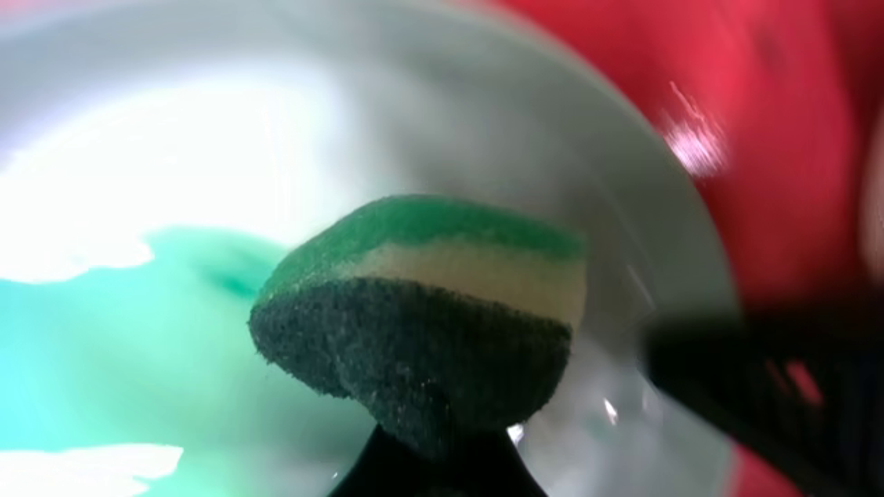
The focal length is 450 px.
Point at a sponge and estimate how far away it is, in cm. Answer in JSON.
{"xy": [419, 309], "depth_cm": 6.8}
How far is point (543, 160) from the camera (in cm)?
9.8
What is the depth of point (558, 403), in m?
0.116
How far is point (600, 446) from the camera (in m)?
0.124
